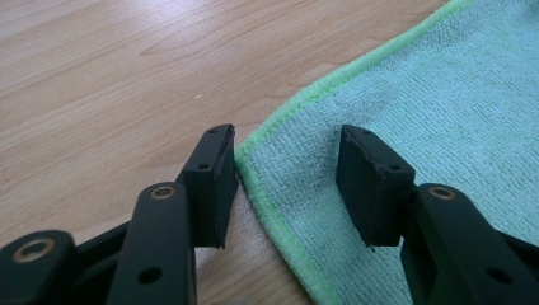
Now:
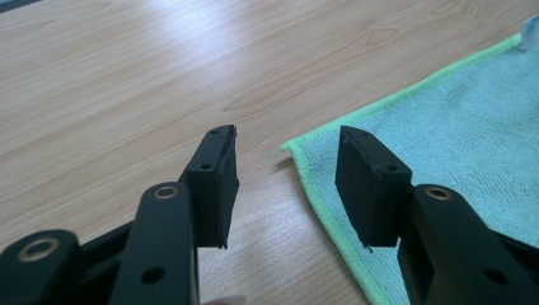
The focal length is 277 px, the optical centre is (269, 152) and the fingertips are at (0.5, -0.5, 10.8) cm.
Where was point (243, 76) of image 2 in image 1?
[172, 10]
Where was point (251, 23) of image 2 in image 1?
out of view
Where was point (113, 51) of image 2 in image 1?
out of view
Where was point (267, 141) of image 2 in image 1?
[201, 95]
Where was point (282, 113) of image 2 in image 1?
[223, 57]
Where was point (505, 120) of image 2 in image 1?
[515, 79]
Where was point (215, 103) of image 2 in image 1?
[130, 45]
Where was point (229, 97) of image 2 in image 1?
[150, 37]
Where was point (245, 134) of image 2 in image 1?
[172, 85]
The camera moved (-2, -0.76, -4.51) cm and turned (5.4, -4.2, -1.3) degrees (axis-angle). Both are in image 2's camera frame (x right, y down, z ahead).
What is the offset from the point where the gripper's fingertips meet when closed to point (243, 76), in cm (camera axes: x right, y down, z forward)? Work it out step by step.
In image 1: (172, 10)
Lens distortion: small
With the camera's turn undone = (172, 10) rotated by (-5.4, 4.2, 1.3) degrees = (201, 42)
Shift in x = 201 - 243 = -42 px
Pixels from centre = 201 - 269 = -68 px
Depth = (focal length * move right - pixels from centre * move ahead) / shift = (277 * (-2) - (-68) * (-4.51)) / (-42) = (-554 - 306.68) / (-42) = -860.68 / (-42) = 20.5 cm
Right of the camera = (x - centre x) * depth / focal length = (243 - 269) * 20.5 / 277 = -1.9 cm
Down from the camera = (y - centre y) * depth / focal length = (76 - 152) * 20.5 / 277 = -5.6 cm
From the fingertips = (right, down, depth) - fingertips = (-1.9, -5.6, 20.5) - (0.5, -0.5, 10.8) = (-2.4, -5.1, 9.7) cm
Is that point where the fingertips would close? no
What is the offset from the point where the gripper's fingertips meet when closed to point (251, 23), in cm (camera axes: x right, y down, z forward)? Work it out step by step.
In image 1: out of view, so can't triangulate
Estimated depth ≈ 23.3 cm
Right of the camera = (x - centre x) * depth / focal length = (251 - 269) * 23.3 / 277 = -1.5 cm
Down from the camera = (y - centre y) * depth / focal length = (23 - 152) * 23.3 / 277 = -10.9 cm
From the fingertips = (right, down, depth) - fingertips = (-1.5, -10.9, 23.3) - (0.5, -0.5, 10.8) = (-2.0, -10.4, 12.5) cm
Is that point where the fingertips would close? no
